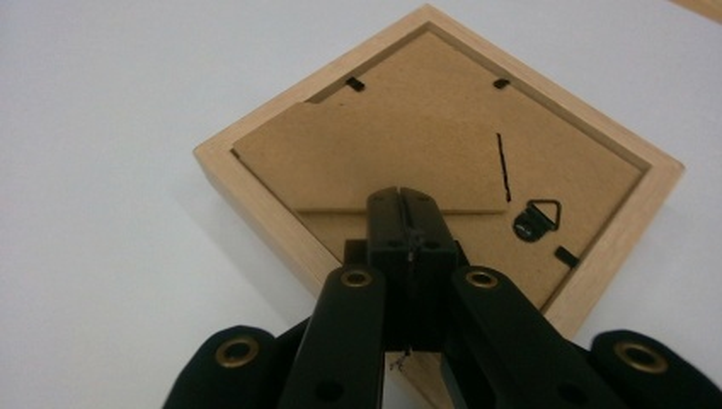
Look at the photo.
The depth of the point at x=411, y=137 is 13.0 cm.
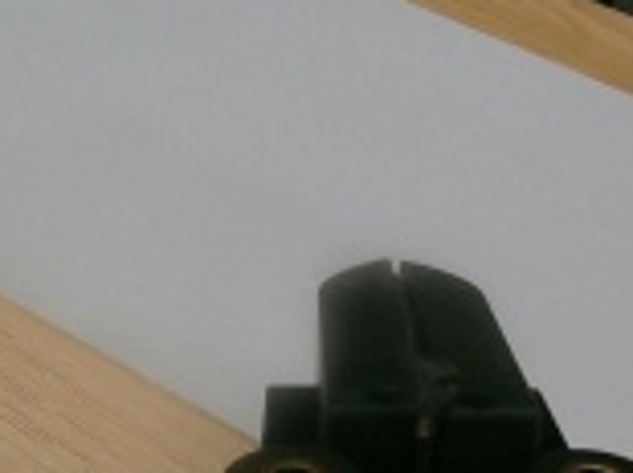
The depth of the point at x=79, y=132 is 34.7 cm.
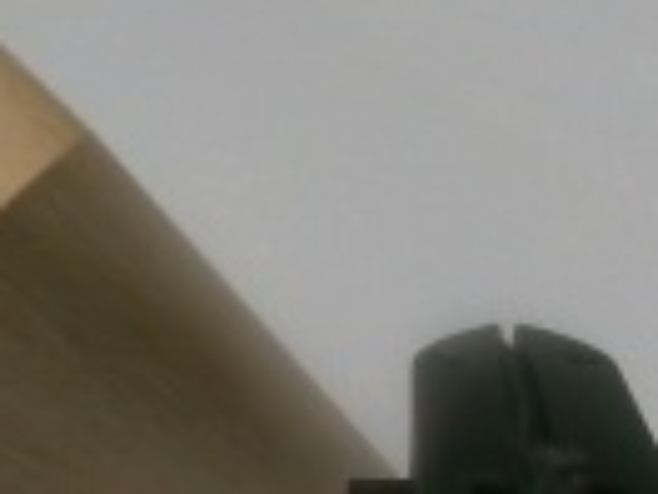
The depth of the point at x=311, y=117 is 26.4 cm.
